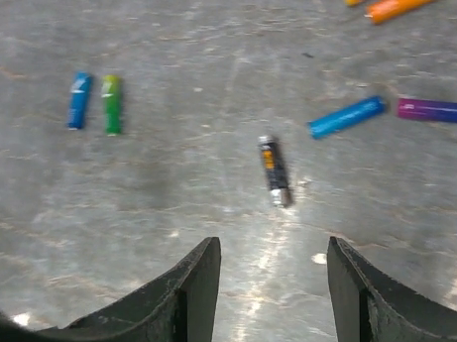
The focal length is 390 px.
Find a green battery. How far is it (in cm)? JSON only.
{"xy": [111, 89], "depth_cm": 27.2}
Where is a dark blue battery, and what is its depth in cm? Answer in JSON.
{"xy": [79, 91], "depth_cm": 28.3}
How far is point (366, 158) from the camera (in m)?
0.216
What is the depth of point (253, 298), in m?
0.234
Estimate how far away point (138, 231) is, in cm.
26.7
